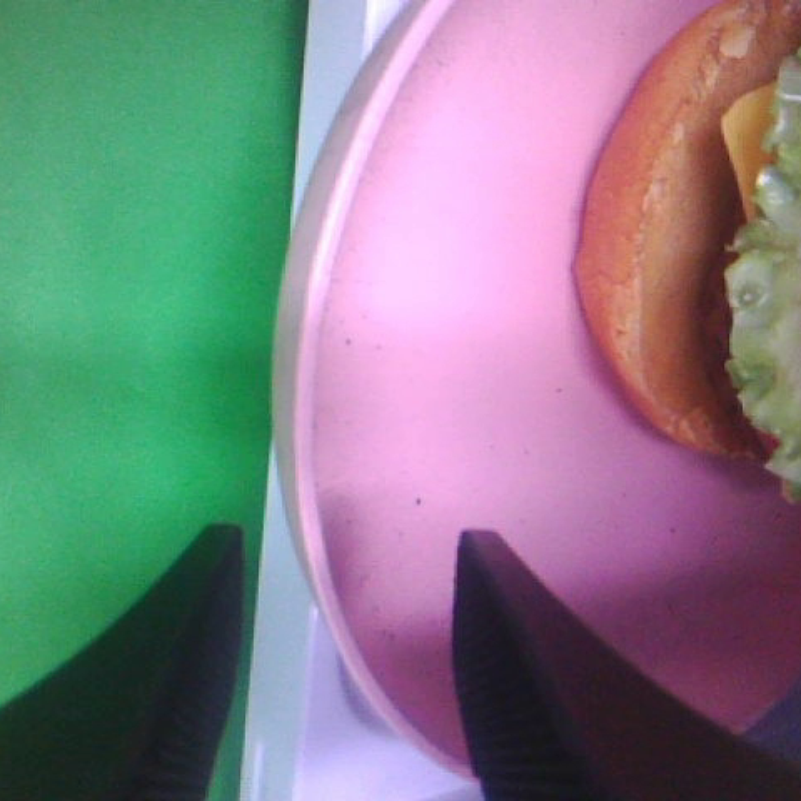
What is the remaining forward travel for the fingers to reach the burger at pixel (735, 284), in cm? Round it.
5cm
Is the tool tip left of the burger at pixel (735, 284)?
Yes
